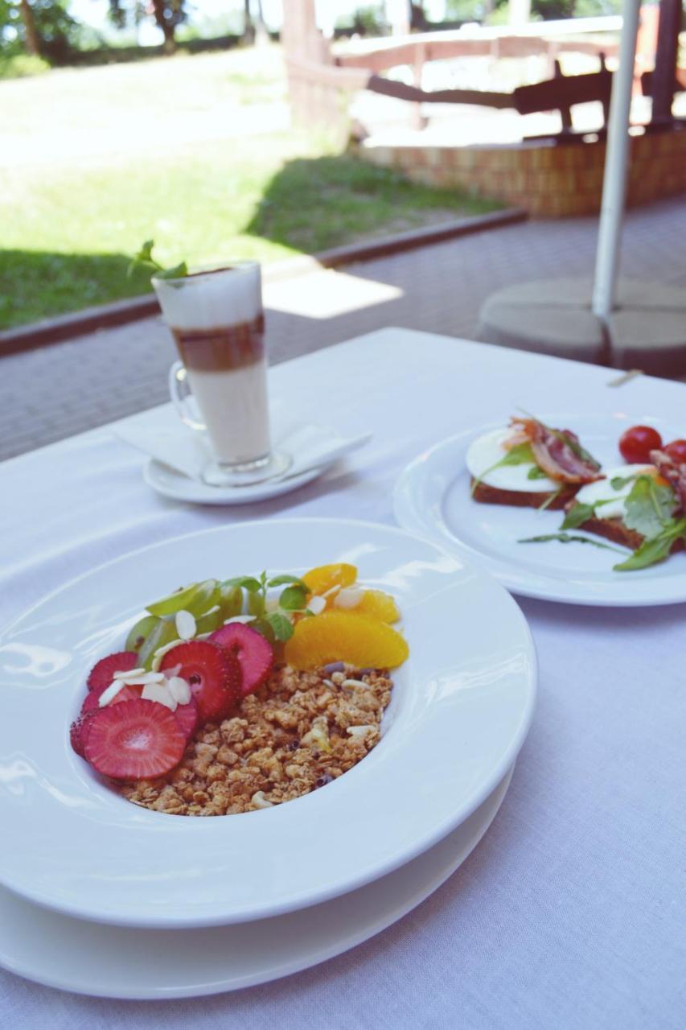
> how far apart the folded white napkin near (198,451) and the orange segment near (345,642)
Answer in centimetres. Number only.
31.2
> From the camera, how far is the white saucer near (219,495), in centimetres? Number only.
82.5
> How far into the scene is the folded white napkin near (198,451), counting from the camera, in centimetres? Number only.
89.8
> Tell me the distance from the viewpoint to the orange segment near (345,642). Answer in centimetres. Number only.
62.9
> If I'm looking through this camera, how far away is the sliced strawberry near (134,740), in centimetres? Number only.
57.5
